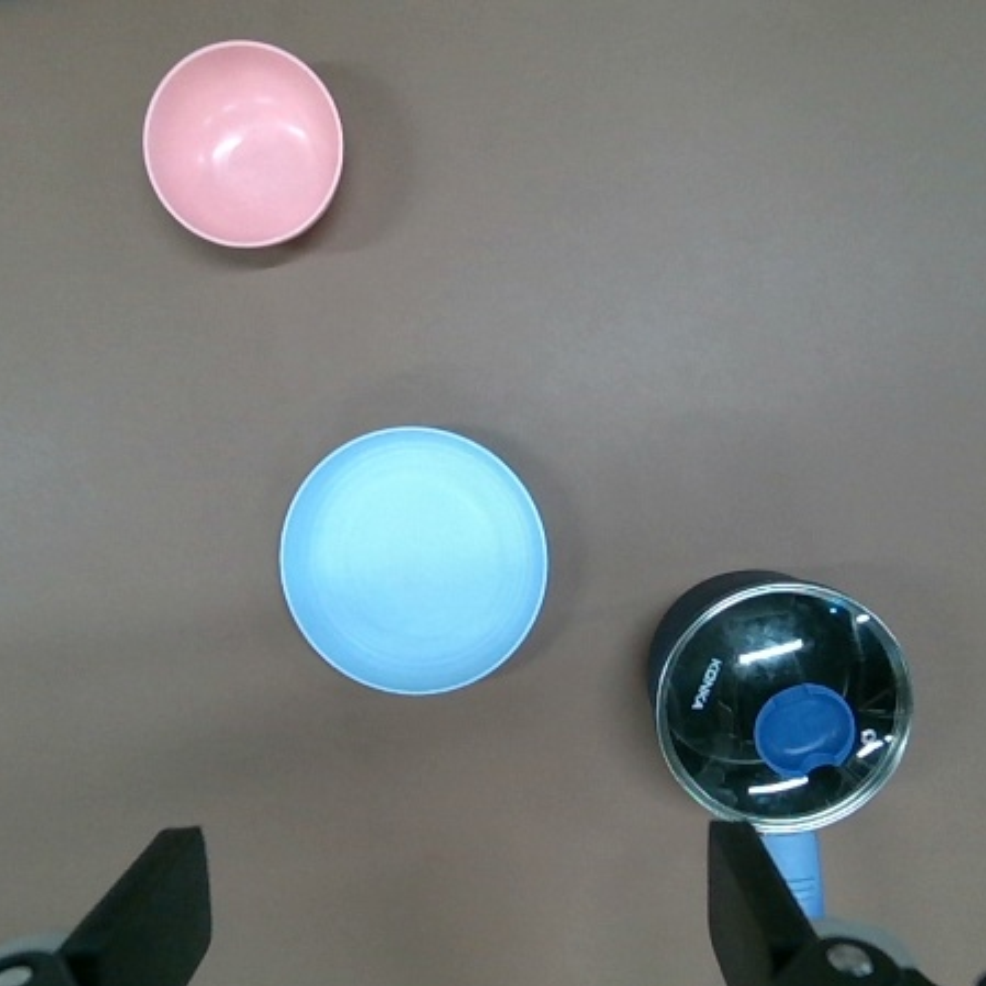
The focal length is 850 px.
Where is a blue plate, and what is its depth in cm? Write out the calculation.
Location: (413, 547)
Edge pixels: (282, 559), (547, 559)
Apparent size = 547 − 282 = 265 px
Physical size ≈ 19.8 cm
Depth = focal length × physical size ÷ apparent size = 850 × 19.8 ÷ 265 = 63.5 cm
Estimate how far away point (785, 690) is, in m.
0.54
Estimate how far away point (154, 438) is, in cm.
64.5
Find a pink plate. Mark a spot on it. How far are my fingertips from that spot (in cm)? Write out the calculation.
Where the fingertips would meet: at (459, 839), depth ≈ 16.4 cm
Pink plate: at (242, 132), depth ≈ 61.6 cm
Ahead = object depth − fingertip depth = 61.6 − 16.4 = 45.2 cm
Right of the fingertips ≈ -18.8 cm
Down from the fingertips ≈ -35.0 cm
Total distance = √(ahead² + right² + down²) = √(45.2² + (-18.8)² + (-35.0)²) = 60.2 cm
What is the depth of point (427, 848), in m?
0.67
